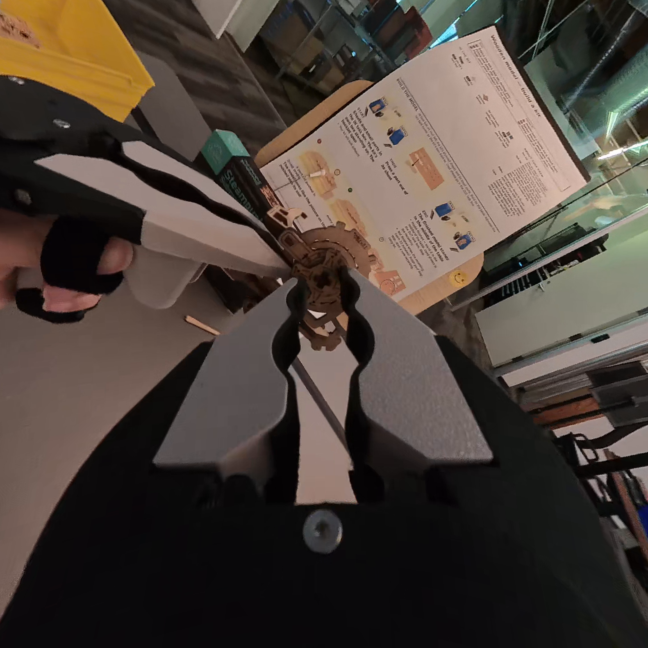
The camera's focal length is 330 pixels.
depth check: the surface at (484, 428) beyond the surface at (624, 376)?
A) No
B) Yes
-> A)
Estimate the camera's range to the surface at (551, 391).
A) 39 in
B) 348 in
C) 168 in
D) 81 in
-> C)
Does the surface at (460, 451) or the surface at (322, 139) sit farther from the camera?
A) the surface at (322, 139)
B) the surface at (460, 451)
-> A)
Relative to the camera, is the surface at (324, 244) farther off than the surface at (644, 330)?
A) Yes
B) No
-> B)
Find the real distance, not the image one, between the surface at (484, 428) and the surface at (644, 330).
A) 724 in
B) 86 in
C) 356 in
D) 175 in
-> D)
